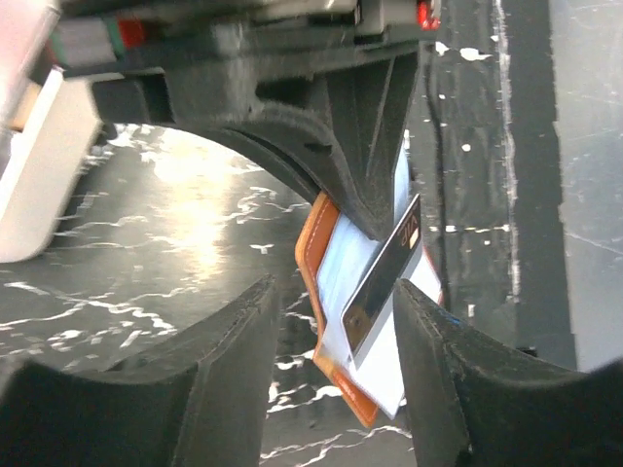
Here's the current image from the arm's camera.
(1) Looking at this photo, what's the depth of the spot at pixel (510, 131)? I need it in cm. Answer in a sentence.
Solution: In camera coordinates, the spot at pixel (510, 131) has a depth of 38.5 centimetres.
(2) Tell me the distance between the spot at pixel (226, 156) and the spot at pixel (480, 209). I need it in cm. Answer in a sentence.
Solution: A straight line from the spot at pixel (226, 156) to the spot at pixel (480, 209) would be 23.4 centimetres long.
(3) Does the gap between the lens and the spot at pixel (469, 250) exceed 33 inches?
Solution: No.
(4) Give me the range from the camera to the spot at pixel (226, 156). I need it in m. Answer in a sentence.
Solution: Measured from the camera, the spot at pixel (226, 156) is 0.361 metres away.
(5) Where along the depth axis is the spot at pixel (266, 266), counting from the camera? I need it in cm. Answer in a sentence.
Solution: The estimated depth of the spot at pixel (266, 266) from the camera is 35.9 centimetres.
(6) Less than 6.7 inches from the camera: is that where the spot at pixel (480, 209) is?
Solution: No.
